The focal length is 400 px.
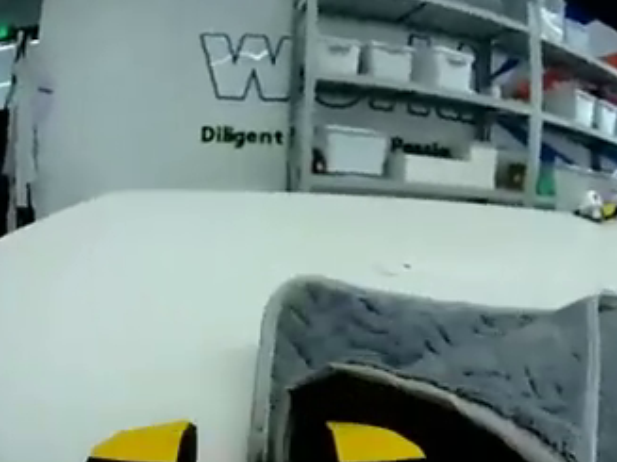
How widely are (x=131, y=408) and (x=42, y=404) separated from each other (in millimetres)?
44

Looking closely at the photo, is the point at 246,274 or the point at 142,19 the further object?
the point at 142,19

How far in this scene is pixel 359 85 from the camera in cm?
226.6

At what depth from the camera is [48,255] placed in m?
0.361

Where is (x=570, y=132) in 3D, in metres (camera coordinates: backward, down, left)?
(-2.898, -0.861, -2.328)

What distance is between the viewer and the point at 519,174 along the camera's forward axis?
8.646 ft

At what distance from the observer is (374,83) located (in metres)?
2.081

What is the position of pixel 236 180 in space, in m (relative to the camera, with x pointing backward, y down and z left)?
(-2.565, -0.333, 0.461)

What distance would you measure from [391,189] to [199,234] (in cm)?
196.1

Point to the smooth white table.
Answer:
[0, 364]

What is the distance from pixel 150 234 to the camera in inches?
18.43

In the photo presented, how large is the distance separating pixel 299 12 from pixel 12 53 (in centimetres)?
243.7

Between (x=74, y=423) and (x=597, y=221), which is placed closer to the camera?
(x=74, y=423)

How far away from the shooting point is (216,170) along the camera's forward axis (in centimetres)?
252.6

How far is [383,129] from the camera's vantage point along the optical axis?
2690mm

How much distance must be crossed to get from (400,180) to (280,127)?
84.3cm

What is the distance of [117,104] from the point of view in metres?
2.239

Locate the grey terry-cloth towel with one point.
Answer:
(500, 381)

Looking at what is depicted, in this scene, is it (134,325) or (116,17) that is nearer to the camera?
(134,325)
